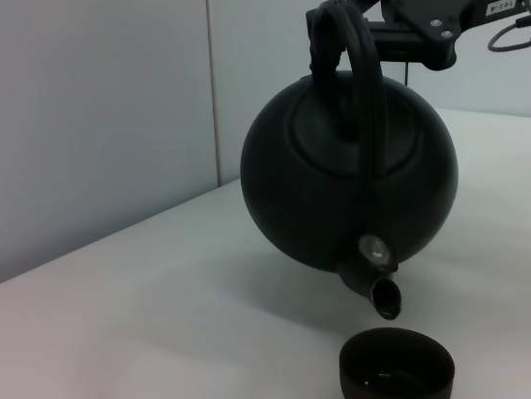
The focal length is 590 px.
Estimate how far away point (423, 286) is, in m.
0.39
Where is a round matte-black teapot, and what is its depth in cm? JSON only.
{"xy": [349, 170], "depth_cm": 29.2}
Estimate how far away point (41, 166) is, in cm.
43.5
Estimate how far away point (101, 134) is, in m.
0.47
